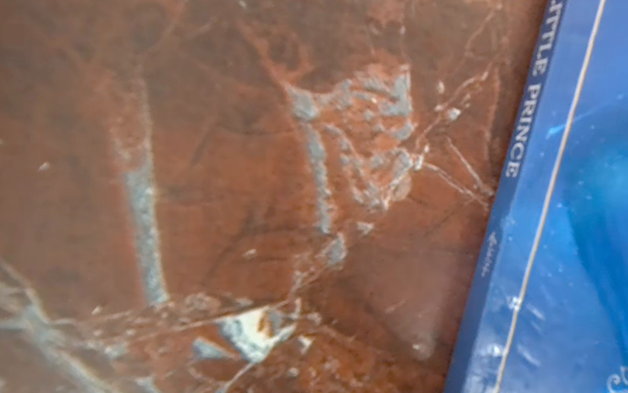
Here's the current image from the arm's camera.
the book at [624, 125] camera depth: 3.6 in
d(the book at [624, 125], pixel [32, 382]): 4.9 in
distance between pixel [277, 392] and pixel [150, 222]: 1.5 in
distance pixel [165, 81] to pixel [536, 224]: 3.0 in
